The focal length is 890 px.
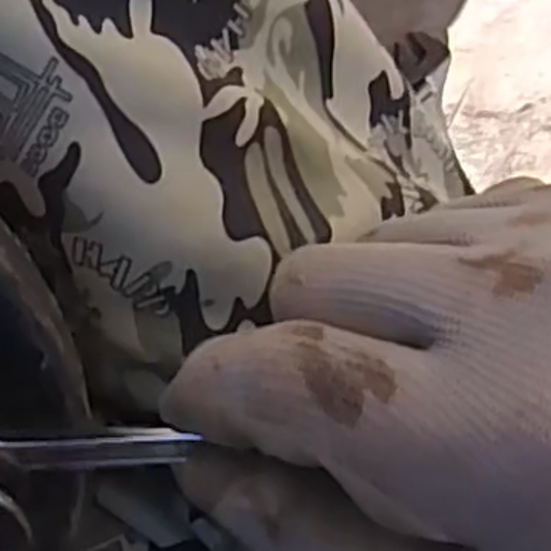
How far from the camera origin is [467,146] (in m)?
0.719

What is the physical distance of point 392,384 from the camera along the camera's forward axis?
0.513ft

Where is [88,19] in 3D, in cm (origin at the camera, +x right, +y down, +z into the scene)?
(-4.3, -6.0, 19.8)

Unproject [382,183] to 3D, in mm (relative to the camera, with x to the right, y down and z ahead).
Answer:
(32, -29, 275)

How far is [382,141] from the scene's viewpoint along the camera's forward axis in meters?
0.300

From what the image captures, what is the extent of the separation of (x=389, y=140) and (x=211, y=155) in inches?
3.74

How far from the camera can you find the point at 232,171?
0.762 ft

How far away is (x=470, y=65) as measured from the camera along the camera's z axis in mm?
705

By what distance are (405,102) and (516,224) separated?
13.7cm

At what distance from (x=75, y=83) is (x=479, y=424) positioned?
4.44 inches

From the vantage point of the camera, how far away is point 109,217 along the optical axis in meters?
0.217

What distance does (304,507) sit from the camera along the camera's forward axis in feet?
0.591

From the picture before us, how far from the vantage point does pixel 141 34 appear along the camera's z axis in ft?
0.689

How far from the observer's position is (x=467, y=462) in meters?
0.148

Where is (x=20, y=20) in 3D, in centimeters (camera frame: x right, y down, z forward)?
(-5.7, -5.6, 18.7)
